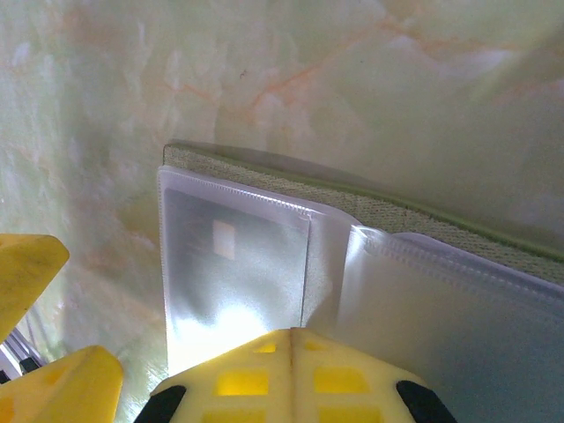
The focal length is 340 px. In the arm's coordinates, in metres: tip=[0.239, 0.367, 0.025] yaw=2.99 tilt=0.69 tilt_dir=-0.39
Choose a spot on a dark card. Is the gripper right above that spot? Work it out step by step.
Dark card: pixel (233, 256)
Going straight down, the gripper lands at: (306, 332)
Offset right in the picture ≈ -0.028 m
Offset up in the picture ≈ 0.017 m
Picture right, in the arm's axes = (cos(yaw), sin(yaw)) = (cos(2.99), sin(2.99)) = (-0.989, 0.151)
Picture up, in the arm's axes = (-sin(yaw), cos(yaw)) = (-0.151, -0.989)
Move = offset right * picture right + offset up * picture up = -0.028 * (-0.989, 0.151) + 0.017 * (-0.151, -0.989) = (0.025, -0.021) m
New position = tip + move = (0.239, 0.367) + (0.025, -0.021) = (0.264, 0.346) m
Length of the move = sqrt(0.025^2 + (-0.021)^2) = 0.033 m
Lined up (within 0.02 m)? 0.033 >= 0.02, so no
